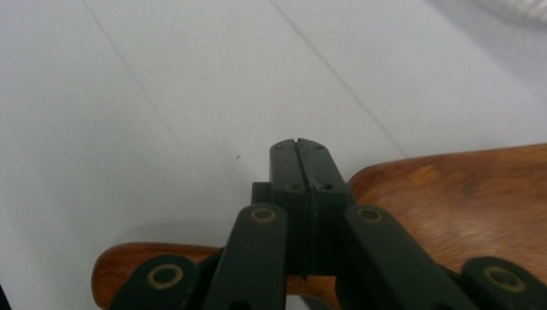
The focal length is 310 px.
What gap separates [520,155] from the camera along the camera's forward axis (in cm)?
11.8

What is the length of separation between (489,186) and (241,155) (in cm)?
10.8

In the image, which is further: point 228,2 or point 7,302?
point 228,2

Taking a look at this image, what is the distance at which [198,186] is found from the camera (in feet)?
0.523

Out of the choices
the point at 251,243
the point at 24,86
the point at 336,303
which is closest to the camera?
the point at 251,243

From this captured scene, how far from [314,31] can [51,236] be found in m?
0.179

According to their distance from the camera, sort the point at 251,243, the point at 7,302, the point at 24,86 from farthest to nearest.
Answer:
the point at 24,86, the point at 7,302, the point at 251,243

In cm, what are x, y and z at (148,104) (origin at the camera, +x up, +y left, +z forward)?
(2.8, 6.9, 17.0)

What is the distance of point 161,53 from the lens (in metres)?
0.177

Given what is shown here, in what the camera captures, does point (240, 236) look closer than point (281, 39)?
Yes

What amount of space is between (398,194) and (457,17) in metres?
0.129

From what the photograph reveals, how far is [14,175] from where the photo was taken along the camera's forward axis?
6.35 inches

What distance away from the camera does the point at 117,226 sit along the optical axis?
155 mm

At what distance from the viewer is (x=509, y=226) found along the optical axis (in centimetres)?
10.8

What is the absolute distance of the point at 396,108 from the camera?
169 mm

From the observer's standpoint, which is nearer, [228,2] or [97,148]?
[97,148]

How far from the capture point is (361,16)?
0.597 ft

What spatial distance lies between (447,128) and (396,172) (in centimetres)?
6.4

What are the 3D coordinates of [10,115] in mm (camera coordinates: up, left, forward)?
(22, 147, 169)

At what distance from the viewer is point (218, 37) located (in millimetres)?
180

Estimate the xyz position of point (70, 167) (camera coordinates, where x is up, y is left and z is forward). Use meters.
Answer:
(-0.006, 0.108, 0.162)

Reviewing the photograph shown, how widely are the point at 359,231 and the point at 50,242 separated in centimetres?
16.0

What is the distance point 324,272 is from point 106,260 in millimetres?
106
